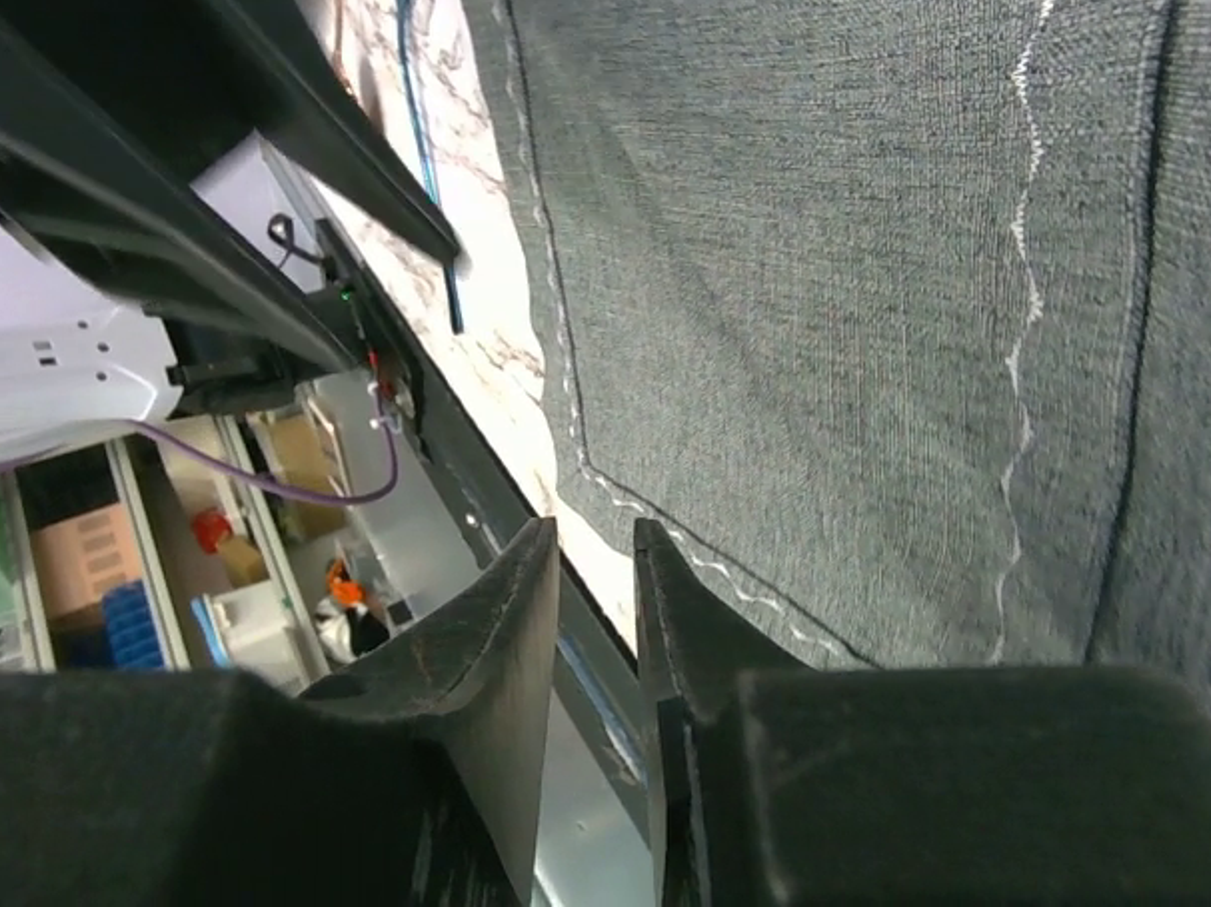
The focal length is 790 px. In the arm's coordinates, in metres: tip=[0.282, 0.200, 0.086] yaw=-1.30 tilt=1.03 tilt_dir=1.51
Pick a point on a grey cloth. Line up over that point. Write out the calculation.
Grey cloth: at (778, 156)
Spot straight below the gripper: (853, 425)
Offset right in the picture: about -0.032 m
Offset up in the picture: about 0.053 m
Picture right, in the arm's axes = (cos(yaw), sin(yaw)) = (cos(-1.30), sin(-1.30)) = (0.267, -0.964)
Picture up, in the arm's axes = (-sin(yaw), cos(yaw)) = (0.964, 0.267)
Move = offset right * picture right + offset up * picture up = -0.032 * (0.267, -0.964) + 0.053 * (0.964, 0.267) = (0.043, 0.045) m
New position = tip + move = (0.282, 0.200) + (0.043, 0.045) = (0.325, 0.245) m
Distance to move = sqrt(0.043^2 + 0.045^2) = 0.062 m
Lined up before the move (within 0.02 m)? 0.062 >= 0.02, so no
